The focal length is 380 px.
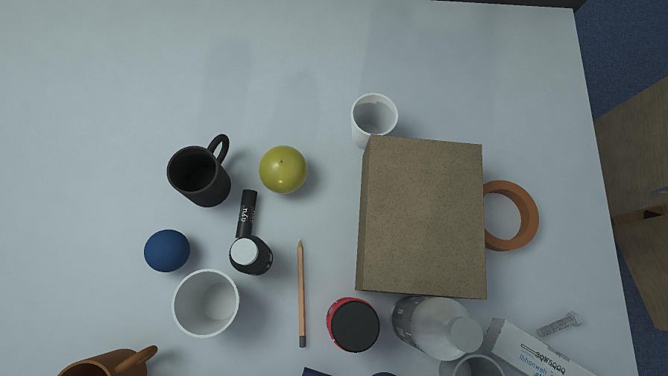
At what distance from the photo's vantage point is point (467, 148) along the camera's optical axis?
19.90 inches

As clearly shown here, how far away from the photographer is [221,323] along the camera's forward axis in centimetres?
48.0

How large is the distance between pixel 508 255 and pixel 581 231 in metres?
0.124

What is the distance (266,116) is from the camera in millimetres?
595

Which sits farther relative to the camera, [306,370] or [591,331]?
[591,331]

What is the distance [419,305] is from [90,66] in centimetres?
61.1

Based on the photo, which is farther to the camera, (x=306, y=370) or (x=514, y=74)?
(x=514, y=74)

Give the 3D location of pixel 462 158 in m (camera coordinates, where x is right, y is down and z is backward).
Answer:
(0.172, -0.039, -0.501)

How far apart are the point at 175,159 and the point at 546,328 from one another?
1.815 feet

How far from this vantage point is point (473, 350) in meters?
0.336

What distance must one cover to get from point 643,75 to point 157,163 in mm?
2034

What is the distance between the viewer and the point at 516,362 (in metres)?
0.483

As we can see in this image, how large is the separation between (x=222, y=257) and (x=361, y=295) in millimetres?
204

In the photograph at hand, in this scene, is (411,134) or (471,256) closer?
(471,256)

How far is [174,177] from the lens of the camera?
501mm

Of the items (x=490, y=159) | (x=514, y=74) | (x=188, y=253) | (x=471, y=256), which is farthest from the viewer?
(x=514, y=74)

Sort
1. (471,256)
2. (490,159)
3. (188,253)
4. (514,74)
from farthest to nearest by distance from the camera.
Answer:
(514,74), (490,159), (188,253), (471,256)

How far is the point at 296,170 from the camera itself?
1.681 ft

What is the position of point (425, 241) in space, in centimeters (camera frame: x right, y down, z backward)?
(11.4, 6.7, -46.9)

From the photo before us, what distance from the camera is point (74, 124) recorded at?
22.55 inches

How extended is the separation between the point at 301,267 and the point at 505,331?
284mm

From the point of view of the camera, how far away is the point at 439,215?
479mm

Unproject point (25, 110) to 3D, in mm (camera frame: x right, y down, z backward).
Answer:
(-471, -118, -574)
